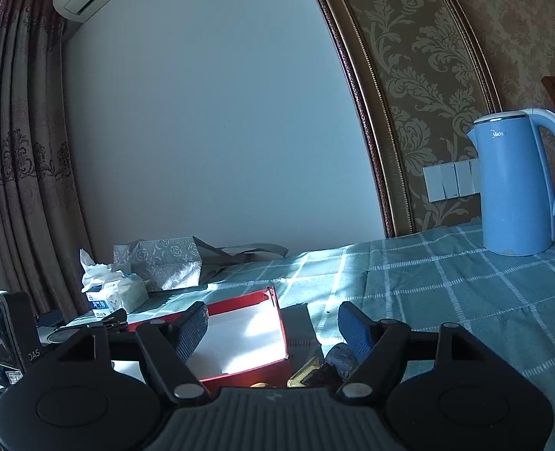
Operator: Looking at this photo, is the kettle near (518, 185) farther from the camera than the point at (208, 138)?
Robot: No
Operator: please estimate depth for the dark chunk near (340, 360)
Robot: Approx. 23.2 centimeters
Operator: distance from camera to the point at (294, 440)?
Robot: Approx. 4.1 centimeters
Operator: Which is nearer to the camera, would you say: the counter near (449, 289) or the point at (178, 225)?
Robot: The counter near (449, 289)
Operator: Which is closer: the point at (283, 372), the point at (292, 147)?
Robot: The point at (283, 372)
Operator: From the camera's viewpoint, is the point at (368, 86) closer in than the point at (445, 314)?
Robot: No
